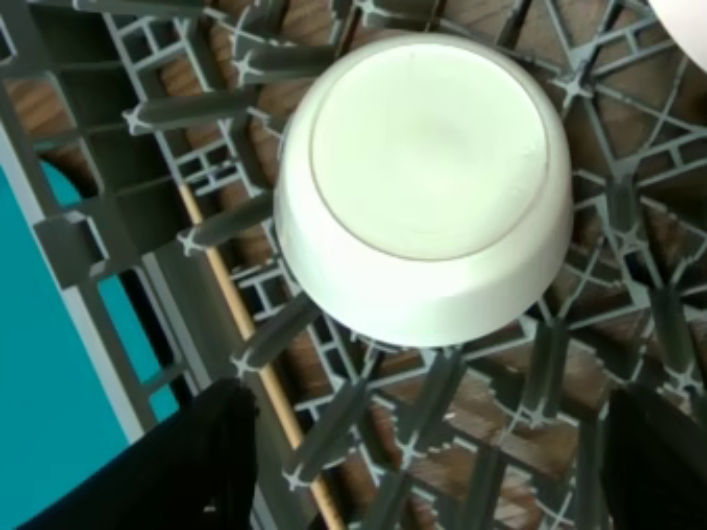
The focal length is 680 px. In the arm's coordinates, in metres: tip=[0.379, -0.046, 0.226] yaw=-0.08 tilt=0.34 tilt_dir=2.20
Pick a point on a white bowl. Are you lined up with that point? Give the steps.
White bowl: pixel (426, 174)
Spot straight below the gripper: (519, 207)
Error right in the picture ≈ -0.031 m
Error up in the picture ≈ 0.010 m
Picture right, in the arm's axes = (cos(yaw), sin(yaw)) = (cos(-0.08), sin(-0.08)) = (0.997, -0.080)
Picture up, in the arm's axes = (-sin(yaw), cos(yaw)) = (0.080, 0.997)
Move = error right · picture right + error up · picture up = -0.031 · (0.997, -0.080) + 0.010 · (0.080, 0.997) = (-0.030, 0.012) m
Target = tip + move = (0.379, -0.046) + (-0.030, 0.012) = (0.349, -0.034) m
Distance to move = √((-0.030)² + 0.012²) = 0.032 m
Lined up (within 0.02 m)? 0.032 ≥ 0.02, so no
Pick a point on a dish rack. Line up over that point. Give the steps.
Dish rack: pixel (172, 46)
Spot straight below the gripper: (519, 207)
Error right in the picture ≈ -0.182 m
Error up in the picture ≈ 0.052 m
Picture right, in the arm's axes = (cos(yaw), sin(yaw)) = (cos(-0.08), sin(-0.08)) = (0.997, -0.080)
Picture up, in the arm's axes = (-sin(yaw), cos(yaw)) = (0.080, 0.997)
Move = error right · picture right + error up · picture up = -0.182 · (0.997, -0.080) + 0.052 · (0.080, 0.997) = (-0.177, 0.066) m
Target = tip + move = (0.379, -0.046) + (-0.177, 0.066) = (0.202, 0.020) m
Distance to move = √((-0.177)² + 0.066²) = 0.189 m
Lined up already (within 0.02 m)? 0.189 ≥ 0.02, so no
